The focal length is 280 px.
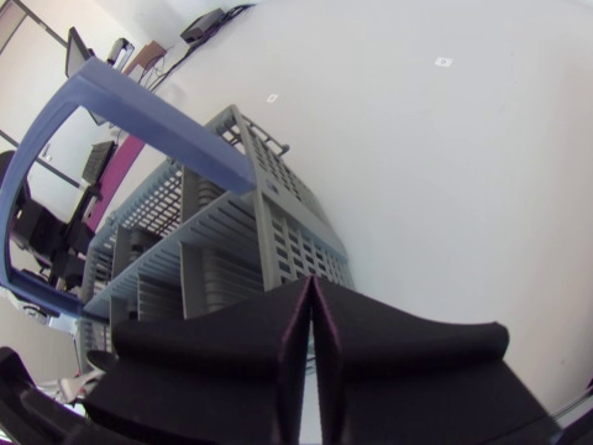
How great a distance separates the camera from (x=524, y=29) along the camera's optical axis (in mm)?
191

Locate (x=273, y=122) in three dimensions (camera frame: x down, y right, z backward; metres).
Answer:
(-0.126, -0.030, -0.342)

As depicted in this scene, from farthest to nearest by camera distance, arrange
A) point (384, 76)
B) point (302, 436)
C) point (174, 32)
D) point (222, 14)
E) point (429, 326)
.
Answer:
point (174, 32) > point (222, 14) > point (384, 76) > point (302, 436) > point (429, 326)

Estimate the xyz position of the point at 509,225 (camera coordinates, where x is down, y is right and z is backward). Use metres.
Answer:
(0.004, 0.149, -0.156)

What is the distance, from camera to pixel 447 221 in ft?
0.603

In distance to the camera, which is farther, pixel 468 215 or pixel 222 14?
pixel 222 14

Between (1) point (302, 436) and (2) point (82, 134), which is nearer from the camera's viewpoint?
(1) point (302, 436)

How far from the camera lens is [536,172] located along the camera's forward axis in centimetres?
15.4

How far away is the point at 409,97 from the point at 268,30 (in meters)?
0.443

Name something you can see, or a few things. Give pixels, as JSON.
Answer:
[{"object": "grey cutlery basket", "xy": [241, 249]}]

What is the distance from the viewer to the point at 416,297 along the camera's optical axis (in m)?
0.176

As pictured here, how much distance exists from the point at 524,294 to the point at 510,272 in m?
0.019

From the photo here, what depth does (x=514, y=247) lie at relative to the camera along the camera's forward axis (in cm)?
14.9

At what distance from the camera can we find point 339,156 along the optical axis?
0.262m

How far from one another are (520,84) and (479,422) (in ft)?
0.951

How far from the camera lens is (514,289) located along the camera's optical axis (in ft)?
0.457

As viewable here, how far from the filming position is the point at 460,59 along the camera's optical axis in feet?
0.748

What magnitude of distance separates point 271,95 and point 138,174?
1.177ft
